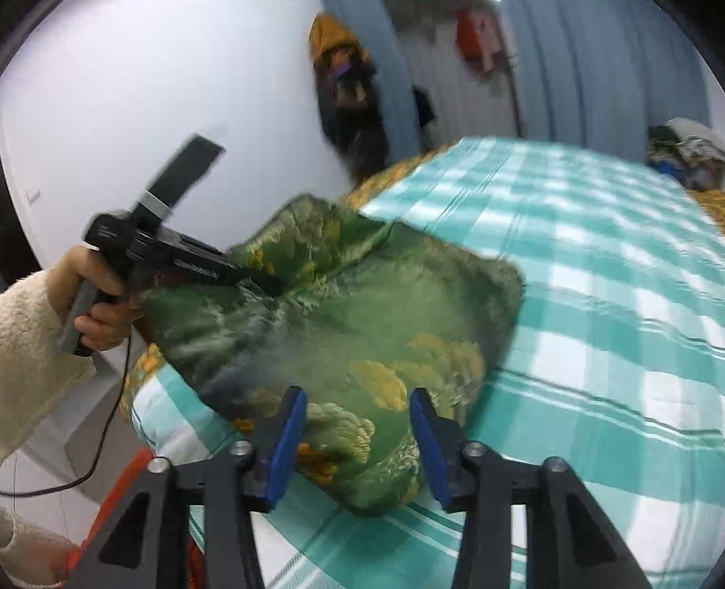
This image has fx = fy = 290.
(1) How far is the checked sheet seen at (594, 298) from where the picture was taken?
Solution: 31.6 centimeters
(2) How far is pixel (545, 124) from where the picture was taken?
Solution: 154.5 centimeters
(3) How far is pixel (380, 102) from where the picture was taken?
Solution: 210.1 centimeters
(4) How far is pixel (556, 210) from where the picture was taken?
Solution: 54.7 centimeters
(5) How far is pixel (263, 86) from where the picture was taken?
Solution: 164.1 centimeters
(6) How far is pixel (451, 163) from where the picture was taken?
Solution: 98.0 centimeters
